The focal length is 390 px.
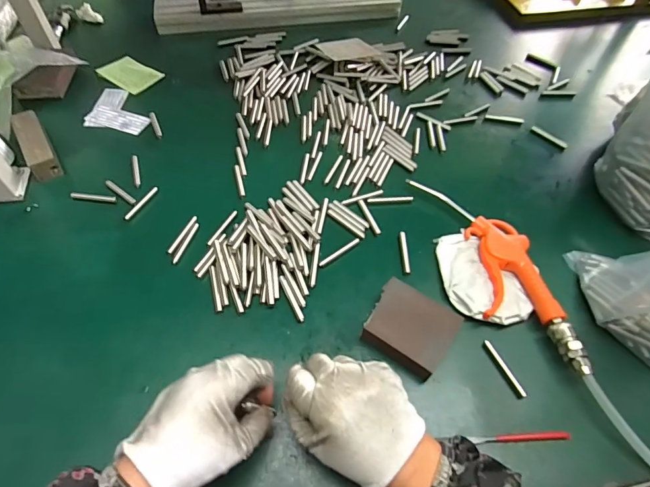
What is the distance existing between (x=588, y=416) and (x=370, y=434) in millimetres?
226

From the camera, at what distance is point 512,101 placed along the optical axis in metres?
0.662

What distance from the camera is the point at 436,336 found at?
14.83 inches

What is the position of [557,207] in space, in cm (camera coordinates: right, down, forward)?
(30.8, -4.8, 52.5)

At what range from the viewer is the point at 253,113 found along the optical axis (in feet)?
2.022

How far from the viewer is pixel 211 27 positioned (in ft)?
2.488

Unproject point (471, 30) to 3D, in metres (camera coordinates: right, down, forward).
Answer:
(0.300, -0.437, 0.806)

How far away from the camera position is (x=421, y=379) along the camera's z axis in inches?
14.92

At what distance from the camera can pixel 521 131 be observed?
0.614m

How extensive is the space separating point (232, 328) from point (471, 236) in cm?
29.3

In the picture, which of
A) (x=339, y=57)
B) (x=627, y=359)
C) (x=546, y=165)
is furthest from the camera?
(x=339, y=57)

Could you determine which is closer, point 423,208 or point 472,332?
point 472,332

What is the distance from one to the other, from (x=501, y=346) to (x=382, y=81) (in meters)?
0.478

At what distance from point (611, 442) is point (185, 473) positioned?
361 mm

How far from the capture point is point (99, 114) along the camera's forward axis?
60.7cm

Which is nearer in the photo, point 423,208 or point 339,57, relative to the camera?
point 423,208

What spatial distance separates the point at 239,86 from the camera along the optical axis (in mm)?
653

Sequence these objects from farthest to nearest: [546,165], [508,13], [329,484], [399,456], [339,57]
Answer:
[508,13] → [339,57] → [546,165] → [329,484] → [399,456]

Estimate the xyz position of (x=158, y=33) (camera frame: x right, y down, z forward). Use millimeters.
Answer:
(-324, -409, 760)

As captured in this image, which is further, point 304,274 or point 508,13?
point 508,13

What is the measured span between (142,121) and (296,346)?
443mm

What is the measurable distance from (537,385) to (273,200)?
0.352 meters

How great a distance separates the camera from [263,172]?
536 mm
